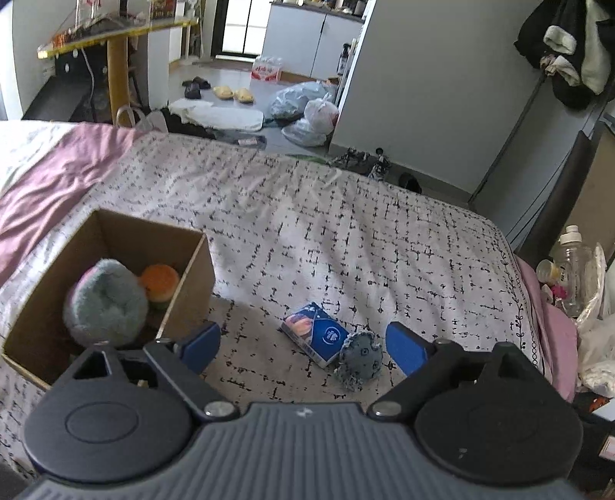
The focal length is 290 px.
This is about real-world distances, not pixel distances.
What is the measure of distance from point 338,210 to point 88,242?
38.7 centimetres

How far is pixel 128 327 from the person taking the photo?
22.3 cm

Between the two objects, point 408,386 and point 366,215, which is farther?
point 366,215

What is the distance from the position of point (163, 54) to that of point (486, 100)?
1838mm

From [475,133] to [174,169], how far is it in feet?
4.780

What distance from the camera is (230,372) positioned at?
0.275 metres

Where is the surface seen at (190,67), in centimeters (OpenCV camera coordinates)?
(-111.8, -188.1, 221.3)

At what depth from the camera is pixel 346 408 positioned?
61 millimetres

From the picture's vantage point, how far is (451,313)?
1.287ft

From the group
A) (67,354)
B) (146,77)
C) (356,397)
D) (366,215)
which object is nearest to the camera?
(67,354)

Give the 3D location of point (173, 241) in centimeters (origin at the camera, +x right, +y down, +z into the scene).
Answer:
(-13.6, -1.6, 27.8)

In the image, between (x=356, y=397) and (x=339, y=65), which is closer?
(x=356, y=397)

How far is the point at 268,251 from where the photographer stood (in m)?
0.401

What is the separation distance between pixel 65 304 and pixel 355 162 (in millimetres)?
1335

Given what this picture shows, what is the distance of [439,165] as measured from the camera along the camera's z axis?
4.667 ft

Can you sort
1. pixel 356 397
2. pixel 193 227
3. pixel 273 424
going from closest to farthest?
1. pixel 273 424
2. pixel 356 397
3. pixel 193 227

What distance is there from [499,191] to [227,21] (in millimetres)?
2994

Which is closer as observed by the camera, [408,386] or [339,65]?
[408,386]

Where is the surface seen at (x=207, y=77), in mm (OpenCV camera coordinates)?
(-840, -1567, 2045)

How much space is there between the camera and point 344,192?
1.713ft

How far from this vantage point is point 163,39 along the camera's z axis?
117.5 centimetres

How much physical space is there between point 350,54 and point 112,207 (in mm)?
1472

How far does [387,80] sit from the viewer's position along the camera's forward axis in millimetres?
1143
